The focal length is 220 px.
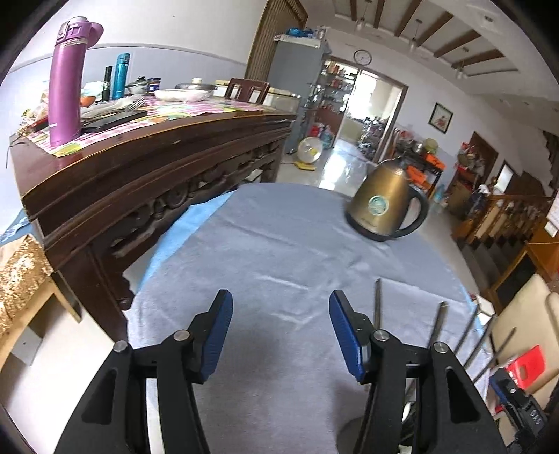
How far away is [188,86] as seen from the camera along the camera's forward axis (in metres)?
0.65

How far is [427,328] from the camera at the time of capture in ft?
1.18

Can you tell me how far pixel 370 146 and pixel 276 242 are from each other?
4.99m

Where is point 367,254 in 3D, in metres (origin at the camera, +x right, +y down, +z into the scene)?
(0.222, 0.039, 0.507)

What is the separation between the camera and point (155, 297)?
10.77 inches

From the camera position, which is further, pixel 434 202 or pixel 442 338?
pixel 434 202

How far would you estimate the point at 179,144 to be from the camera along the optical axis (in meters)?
0.32

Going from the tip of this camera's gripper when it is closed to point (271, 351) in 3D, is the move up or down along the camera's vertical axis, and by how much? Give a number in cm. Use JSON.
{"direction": "down", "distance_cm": 12.2}

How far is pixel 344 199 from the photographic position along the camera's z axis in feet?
2.35

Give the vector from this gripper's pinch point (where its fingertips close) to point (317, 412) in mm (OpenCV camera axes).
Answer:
(51, 194, 81)

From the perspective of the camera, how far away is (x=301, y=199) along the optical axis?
630mm

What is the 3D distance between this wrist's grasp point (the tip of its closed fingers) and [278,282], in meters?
0.24

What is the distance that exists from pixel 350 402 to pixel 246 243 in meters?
0.34

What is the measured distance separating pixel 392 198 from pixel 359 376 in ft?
1.75

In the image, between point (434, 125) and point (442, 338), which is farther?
point (434, 125)

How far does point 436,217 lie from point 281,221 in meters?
3.73

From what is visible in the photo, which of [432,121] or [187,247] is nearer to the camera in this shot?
[187,247]

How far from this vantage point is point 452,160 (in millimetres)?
3388

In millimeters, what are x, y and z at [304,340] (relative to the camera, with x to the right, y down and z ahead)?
(39, 152, 297)

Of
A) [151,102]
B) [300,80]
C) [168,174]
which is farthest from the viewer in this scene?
[300,80]

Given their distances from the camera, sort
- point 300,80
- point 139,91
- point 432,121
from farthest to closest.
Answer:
point 432,121 → point 300,80 → point 139,91

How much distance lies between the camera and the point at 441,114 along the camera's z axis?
9.866 feet

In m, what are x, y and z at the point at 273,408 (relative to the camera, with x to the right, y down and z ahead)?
(-0.007, 0.213, 0.208)

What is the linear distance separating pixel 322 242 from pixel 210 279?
273mm

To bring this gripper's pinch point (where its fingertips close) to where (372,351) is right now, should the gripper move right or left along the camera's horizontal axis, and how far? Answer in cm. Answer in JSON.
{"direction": "right", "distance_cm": 3.8}

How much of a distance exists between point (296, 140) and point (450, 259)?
8.960 ft

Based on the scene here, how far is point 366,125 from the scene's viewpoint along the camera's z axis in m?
4.18
